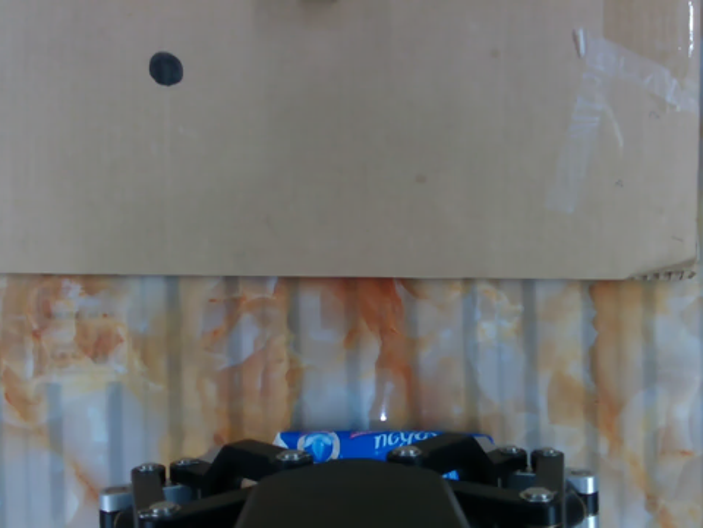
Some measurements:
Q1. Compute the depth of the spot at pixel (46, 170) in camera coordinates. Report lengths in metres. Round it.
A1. 0.43 metres or so.

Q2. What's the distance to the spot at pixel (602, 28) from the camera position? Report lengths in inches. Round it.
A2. It's roughly 17 inches from the lens.

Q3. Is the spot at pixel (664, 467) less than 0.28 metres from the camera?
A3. No.

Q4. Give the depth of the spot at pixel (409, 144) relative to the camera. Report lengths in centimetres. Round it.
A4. Its depth is about 43 centimetres.

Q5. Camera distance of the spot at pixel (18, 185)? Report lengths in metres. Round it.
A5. 0.43 metres.

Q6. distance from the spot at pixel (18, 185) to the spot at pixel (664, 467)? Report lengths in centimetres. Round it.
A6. 46 centimetres or so.

